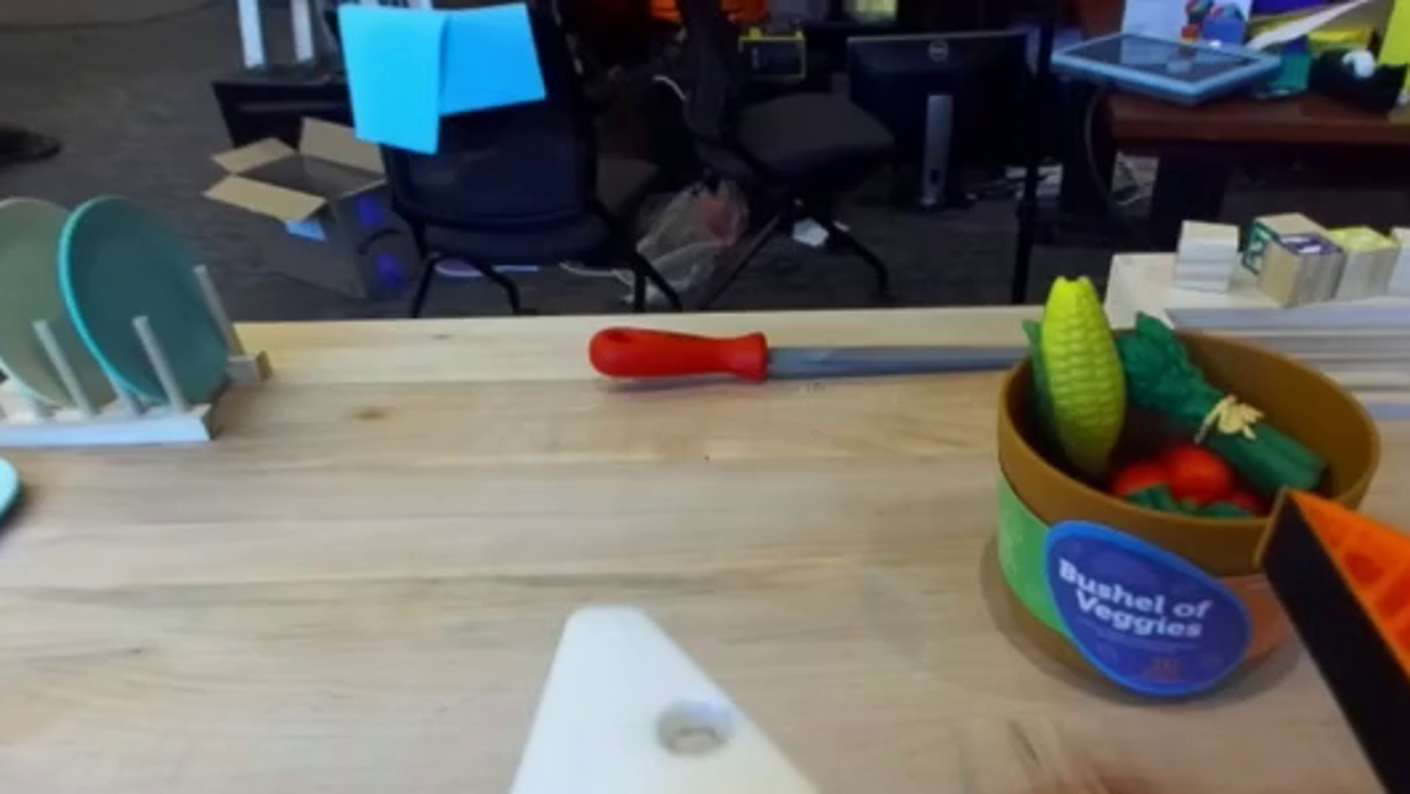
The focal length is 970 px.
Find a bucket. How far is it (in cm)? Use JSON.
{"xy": [1307, 407], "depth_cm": 39.2}
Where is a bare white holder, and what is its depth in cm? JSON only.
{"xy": [14, 420], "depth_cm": 54.0}
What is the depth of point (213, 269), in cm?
307.9
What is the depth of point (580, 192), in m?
1.90
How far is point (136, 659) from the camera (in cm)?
40.9
